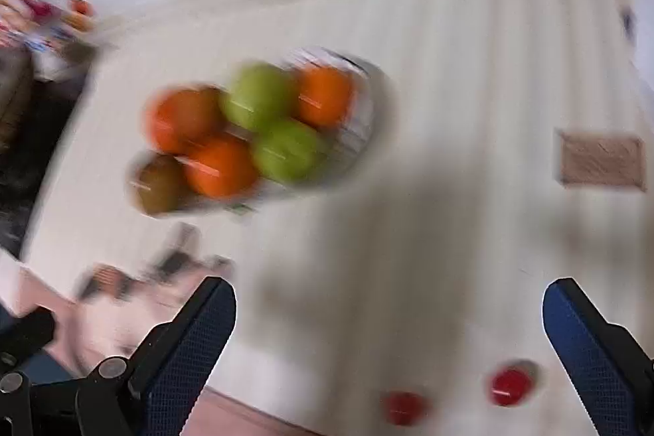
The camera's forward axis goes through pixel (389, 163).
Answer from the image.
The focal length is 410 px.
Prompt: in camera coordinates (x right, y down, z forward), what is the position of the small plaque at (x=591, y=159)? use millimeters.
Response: (163, -8, 302)

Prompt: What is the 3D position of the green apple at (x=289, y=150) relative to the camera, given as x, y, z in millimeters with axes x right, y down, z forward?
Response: (-78, -14, 319)

